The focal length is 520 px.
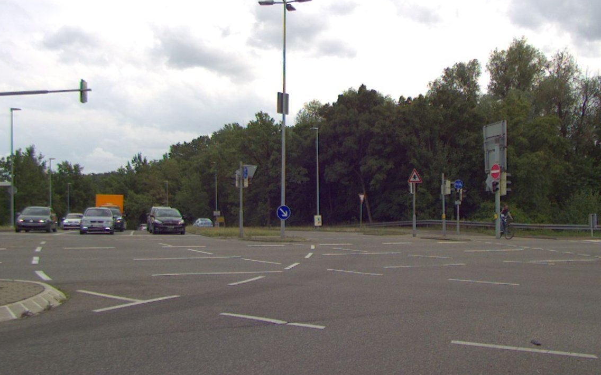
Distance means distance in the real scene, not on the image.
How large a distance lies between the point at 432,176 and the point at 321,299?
3695 cm

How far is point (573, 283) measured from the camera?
10435 millimetres

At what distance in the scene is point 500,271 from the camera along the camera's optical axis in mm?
12023

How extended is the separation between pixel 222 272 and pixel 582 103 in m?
51.0

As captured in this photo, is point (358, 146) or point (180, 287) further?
point (358, 146)

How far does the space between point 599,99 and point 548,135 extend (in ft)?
40.5

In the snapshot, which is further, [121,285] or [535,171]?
[535,171]

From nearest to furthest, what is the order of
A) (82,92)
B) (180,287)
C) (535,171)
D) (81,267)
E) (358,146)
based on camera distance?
(180,287), (81,267), (82,92), (535,171), (358,146)

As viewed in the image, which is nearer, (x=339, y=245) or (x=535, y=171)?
(x=339, y=245)

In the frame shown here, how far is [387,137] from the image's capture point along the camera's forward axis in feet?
146

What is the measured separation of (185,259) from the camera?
13136 mm

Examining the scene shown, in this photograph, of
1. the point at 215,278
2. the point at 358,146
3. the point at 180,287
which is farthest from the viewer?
the point at 358,146

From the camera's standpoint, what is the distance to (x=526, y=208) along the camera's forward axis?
43228 millimetres

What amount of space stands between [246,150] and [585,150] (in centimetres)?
3578

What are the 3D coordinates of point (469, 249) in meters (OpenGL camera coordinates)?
(6.13, -2.15, -18.66)

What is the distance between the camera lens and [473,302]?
7.82 meters

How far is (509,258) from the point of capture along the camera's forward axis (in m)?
15.7

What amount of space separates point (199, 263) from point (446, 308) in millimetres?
6507

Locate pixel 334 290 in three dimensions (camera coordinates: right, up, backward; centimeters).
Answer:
(59, -169, -880)

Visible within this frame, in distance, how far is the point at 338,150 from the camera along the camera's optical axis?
50482 millimetres

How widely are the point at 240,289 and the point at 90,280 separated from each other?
2.72 meters

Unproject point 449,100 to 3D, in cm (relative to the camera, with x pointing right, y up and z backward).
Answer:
(1287, 721, -4503)

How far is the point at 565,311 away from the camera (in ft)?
24.0
